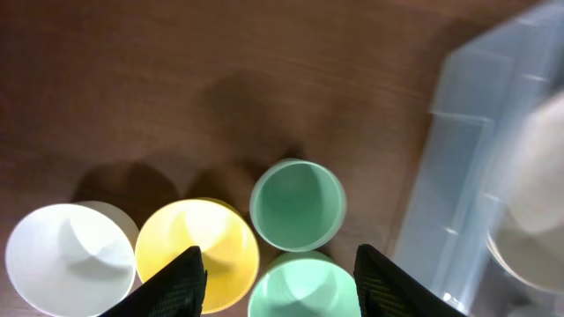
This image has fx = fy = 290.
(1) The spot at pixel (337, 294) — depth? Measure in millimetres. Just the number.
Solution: 337
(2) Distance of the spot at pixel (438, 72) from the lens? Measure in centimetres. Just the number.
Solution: 31.2
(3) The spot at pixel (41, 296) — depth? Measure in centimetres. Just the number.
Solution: 28.7
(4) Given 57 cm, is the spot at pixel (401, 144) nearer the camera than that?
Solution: yes
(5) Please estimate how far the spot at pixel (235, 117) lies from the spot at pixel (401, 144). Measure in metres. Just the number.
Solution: 0.187
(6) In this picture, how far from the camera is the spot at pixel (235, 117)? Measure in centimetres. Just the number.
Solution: 30.7
